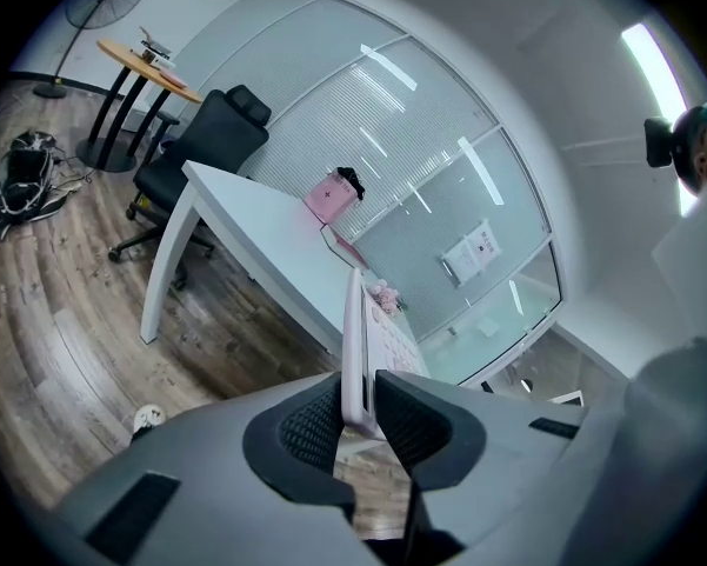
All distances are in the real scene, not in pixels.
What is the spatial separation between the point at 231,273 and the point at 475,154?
2144mm

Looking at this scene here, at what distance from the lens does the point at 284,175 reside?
3.937 feet

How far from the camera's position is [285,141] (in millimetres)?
1114

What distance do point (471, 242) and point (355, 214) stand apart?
0.973 m

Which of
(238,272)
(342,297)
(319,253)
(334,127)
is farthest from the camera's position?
(238,272)

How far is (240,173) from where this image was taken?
3.904 ft

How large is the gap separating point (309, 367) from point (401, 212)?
1368 mm

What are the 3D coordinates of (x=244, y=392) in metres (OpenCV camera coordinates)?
(-0.572, 0.564, 0.752)

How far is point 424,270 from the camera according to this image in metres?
1.393

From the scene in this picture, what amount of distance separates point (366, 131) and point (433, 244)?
100.3 centimetres

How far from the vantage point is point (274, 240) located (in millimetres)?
400

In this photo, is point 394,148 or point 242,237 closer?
point 242,237

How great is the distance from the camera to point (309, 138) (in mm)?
1105

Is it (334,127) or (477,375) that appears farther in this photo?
(477,375)

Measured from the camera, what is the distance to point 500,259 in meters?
1.326

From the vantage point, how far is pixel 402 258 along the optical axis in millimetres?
1371

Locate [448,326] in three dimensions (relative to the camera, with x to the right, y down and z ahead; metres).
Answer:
(0.898, 0.409, 1.523)

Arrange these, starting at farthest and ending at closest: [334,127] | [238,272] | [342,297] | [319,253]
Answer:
[238,272], [334,127], [319,253], [342,297]

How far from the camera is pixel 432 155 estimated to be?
1.109 m

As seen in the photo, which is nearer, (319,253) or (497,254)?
(319,253)

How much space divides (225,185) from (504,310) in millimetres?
2382

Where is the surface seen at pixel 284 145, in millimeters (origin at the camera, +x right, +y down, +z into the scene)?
(-533, -1053, 1123)

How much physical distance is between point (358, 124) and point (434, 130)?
579 mm
